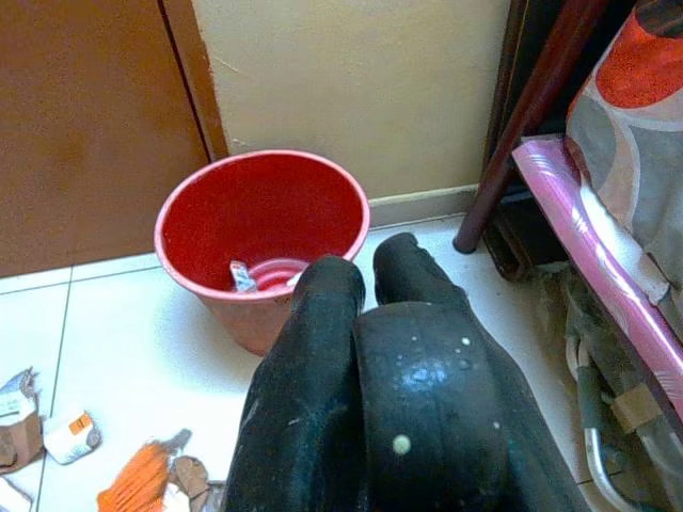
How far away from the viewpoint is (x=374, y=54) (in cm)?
63.6

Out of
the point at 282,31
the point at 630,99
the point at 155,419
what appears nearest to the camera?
the point at 630,99

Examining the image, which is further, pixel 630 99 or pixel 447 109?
pixel 447 109

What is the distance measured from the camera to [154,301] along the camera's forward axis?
83.0cm

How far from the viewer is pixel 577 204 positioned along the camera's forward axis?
57.4cm

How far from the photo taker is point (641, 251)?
51.1 cm

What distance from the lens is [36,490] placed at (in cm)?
64.4

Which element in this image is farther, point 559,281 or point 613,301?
point 559,281

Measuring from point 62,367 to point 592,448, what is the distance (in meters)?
0.86

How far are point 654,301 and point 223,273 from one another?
2.094ft

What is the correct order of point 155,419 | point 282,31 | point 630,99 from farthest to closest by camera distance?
point 155,419 > point 282,31 > point 630,99

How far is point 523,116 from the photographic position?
24.66 inches

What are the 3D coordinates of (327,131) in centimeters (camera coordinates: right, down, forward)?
(-2.9, -19.9, 73.2)

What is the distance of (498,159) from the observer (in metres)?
0.69

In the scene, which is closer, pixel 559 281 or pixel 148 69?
pixel 148 69

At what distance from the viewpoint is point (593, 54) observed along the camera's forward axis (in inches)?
21.65

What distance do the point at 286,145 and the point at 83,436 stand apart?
561mm

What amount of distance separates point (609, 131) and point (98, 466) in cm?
86.1

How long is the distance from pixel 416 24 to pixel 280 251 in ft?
1.47

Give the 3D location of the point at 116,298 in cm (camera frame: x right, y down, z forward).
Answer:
(-43.7, 9.2, 83.1)

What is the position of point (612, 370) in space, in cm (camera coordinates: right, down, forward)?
(39.4, 17.8, 63.9)

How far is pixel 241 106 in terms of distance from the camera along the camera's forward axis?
0.66 m

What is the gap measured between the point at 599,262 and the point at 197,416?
2.096 feet
